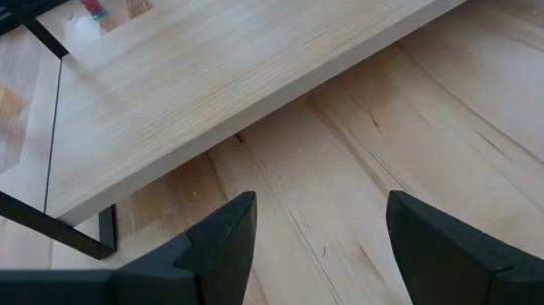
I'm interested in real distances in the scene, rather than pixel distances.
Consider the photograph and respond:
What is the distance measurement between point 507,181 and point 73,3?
0.729 m

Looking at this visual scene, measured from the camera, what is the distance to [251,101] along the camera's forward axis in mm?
189

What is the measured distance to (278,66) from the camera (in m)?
0.200

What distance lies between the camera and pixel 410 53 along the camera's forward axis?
0.758 ft

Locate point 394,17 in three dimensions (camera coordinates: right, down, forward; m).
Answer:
(0.074, -0.081, 0.192)

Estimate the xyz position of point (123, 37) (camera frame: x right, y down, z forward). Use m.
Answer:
(-0.135, -0.106, 0.307)

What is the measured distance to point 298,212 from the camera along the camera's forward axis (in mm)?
186

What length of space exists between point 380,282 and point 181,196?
137 mm

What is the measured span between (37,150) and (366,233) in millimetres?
316

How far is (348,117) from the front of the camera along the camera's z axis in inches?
8.47

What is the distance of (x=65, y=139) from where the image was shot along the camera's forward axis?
22.6cm

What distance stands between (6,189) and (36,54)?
11.90 inches

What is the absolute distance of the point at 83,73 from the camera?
0.282m

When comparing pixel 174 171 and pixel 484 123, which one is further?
pixel 174 171

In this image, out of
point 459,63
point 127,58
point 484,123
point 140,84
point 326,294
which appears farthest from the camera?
point 127,58

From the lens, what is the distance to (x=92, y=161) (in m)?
0.203

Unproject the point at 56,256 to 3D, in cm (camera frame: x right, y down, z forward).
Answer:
(-14.5, 7.0, 23.0)

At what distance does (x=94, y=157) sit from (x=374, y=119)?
17.4 centimetres

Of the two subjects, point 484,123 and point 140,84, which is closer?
point 484,123

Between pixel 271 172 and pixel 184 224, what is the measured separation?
0.207ft

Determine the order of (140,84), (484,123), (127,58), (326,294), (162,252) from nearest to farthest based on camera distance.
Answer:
(162,252), (326,294), (484,123), (140,84), (127,58)

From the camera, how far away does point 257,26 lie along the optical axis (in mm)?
238

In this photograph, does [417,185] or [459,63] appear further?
[459,63]
